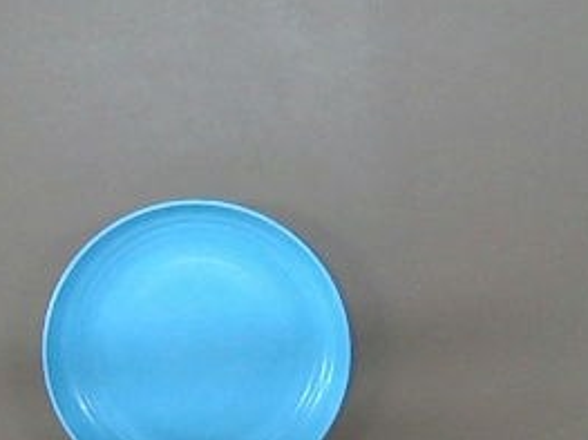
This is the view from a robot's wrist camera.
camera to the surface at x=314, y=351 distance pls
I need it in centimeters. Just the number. 56.7
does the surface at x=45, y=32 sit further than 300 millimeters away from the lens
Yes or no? yes
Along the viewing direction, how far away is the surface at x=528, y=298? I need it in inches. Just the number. 23.0
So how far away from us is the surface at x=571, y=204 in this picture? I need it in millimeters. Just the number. 582
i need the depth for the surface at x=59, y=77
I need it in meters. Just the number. 0.557
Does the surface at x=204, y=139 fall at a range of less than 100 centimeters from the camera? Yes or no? yes
